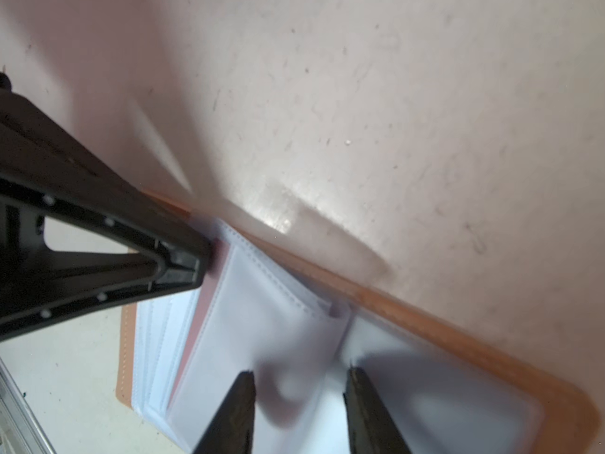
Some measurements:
Is the distance from the camera to point (500, 126) greater than the distance to the plastic sleeves at (288, 317)?
Answer:
No.
Is the distance from the camera to point (568, 166) greater than the distance to point (73, 404)?
Answer:
No.
Is the distance from the camera to point (140, 337) greater than the distance to point (455, 312)?
Answer:
Yes.
